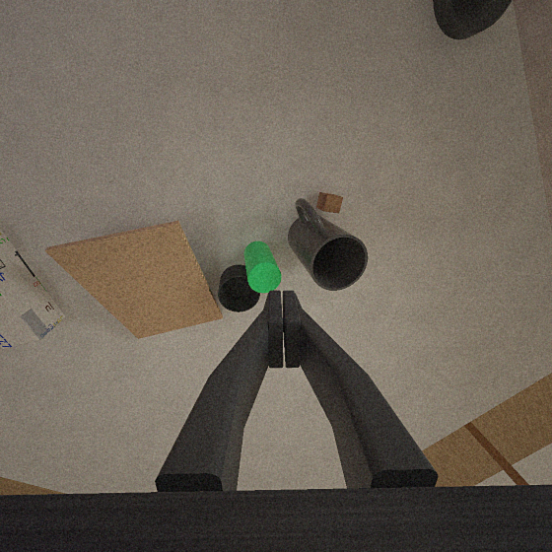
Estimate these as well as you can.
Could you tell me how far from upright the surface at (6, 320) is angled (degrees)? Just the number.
90
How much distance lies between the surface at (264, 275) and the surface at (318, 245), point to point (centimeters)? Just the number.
7.2
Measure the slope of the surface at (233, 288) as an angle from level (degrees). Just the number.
1
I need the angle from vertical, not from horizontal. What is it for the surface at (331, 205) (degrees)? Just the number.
89
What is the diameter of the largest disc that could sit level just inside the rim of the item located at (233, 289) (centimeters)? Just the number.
5.5
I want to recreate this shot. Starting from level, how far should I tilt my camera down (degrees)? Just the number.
63
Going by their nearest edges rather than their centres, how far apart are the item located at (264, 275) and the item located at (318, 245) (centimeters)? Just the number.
2.9
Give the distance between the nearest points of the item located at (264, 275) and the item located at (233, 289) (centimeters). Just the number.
0.4
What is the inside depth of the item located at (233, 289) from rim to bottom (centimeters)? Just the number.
4.0
